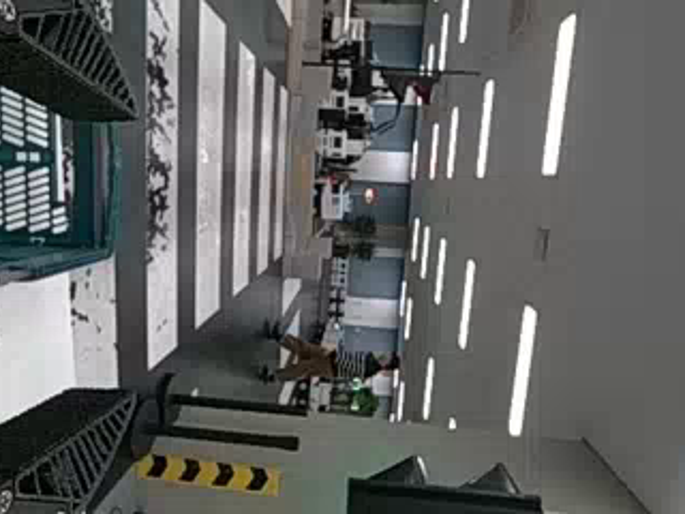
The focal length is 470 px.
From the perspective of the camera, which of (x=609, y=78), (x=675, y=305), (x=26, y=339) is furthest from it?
(x=609, y=78)

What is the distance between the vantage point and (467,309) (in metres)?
6.495

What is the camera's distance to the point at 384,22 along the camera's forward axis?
13452mm

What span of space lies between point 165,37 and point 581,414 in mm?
3484

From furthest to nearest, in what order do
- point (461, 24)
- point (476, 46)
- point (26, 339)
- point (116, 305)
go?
point (461, 24)
point (476, 46)
point (116, 305)
point (26, 339)

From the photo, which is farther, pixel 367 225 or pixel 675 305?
pixel 367 225

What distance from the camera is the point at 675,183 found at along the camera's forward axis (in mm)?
2451

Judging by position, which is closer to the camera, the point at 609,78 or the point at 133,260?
the point at 133,260

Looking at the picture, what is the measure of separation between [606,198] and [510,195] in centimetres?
205.4

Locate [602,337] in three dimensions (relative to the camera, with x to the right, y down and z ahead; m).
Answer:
(1.627, 0.506, 3.021)

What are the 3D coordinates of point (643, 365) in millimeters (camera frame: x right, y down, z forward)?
(1611, 583, 2597)

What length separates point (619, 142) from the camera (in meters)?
2.994

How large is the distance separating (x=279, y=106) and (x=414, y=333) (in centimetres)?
701.0

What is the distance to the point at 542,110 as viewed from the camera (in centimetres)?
434.5

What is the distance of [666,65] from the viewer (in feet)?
8.509

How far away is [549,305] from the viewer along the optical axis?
3.888 m

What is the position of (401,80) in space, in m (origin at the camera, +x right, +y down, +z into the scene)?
(0.770, -2.347, 6.203)

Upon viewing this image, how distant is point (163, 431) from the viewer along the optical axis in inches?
96.73

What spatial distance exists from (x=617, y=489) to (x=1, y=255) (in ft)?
10.268

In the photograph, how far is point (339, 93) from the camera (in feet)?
28.683

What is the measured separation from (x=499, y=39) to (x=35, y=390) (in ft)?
21.447

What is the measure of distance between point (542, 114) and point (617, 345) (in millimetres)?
2360

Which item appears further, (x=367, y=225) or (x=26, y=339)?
(x=367, y=225)
